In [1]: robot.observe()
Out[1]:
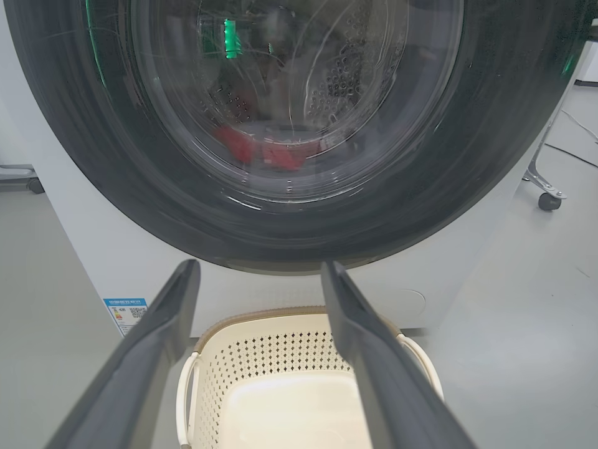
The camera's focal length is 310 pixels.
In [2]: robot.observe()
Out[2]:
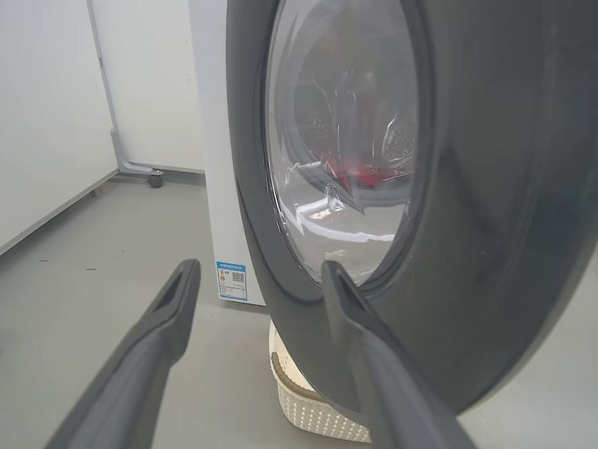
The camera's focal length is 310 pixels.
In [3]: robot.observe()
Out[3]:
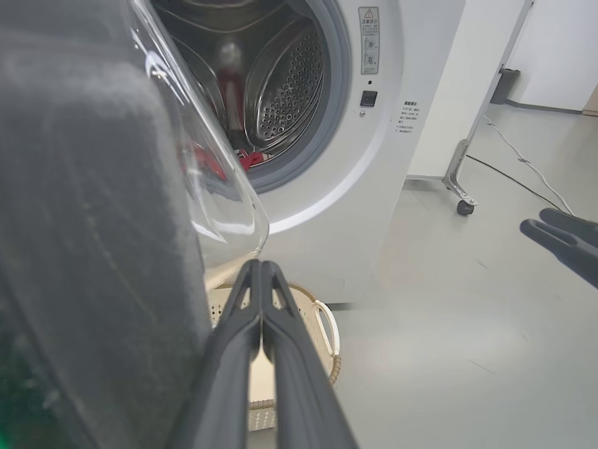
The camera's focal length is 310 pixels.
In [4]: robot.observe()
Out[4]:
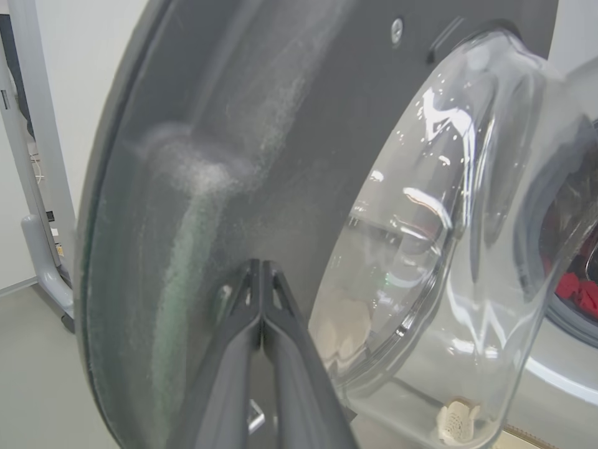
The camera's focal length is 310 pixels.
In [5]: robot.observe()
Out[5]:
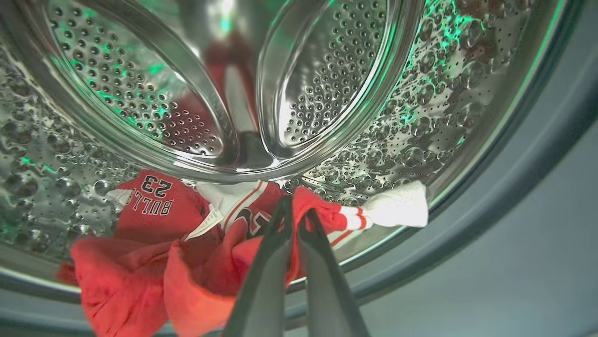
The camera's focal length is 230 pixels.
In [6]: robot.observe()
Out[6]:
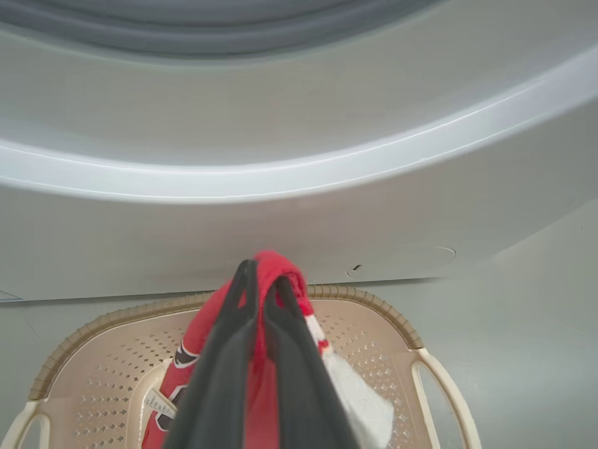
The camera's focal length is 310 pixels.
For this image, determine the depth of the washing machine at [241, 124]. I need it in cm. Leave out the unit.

14.4

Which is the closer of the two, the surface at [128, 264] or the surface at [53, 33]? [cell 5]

surface at [128, 264]

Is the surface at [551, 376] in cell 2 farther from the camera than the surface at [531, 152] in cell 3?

no

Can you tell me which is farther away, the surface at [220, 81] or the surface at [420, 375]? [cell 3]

surface at [220, 81]

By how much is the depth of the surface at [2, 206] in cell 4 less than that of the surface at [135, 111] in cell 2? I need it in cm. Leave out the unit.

46.5

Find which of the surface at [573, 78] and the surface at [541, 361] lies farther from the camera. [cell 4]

surface at [541, 361]

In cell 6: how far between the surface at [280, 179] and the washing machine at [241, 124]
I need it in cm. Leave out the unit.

3.6

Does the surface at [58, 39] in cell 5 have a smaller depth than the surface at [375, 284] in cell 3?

yes

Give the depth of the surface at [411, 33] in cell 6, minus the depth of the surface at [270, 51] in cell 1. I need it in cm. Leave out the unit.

-20.1

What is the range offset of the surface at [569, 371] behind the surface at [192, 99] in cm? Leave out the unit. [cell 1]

21.0

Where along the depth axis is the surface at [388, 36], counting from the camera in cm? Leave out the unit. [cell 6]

11.8

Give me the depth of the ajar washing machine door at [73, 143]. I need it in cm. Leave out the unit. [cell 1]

25.2

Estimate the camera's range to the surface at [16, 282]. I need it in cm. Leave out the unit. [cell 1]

59.0

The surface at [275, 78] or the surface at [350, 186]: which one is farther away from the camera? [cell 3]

surface at [275, 78]

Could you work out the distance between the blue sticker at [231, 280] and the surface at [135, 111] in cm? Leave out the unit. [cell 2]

78.1

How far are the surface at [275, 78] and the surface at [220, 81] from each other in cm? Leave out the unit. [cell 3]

14.6

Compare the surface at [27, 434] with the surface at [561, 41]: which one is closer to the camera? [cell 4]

surface at [561, 41]

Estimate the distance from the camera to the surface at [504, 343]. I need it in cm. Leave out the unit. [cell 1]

57.4

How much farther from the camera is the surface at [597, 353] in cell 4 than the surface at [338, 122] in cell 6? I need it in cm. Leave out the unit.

26.3

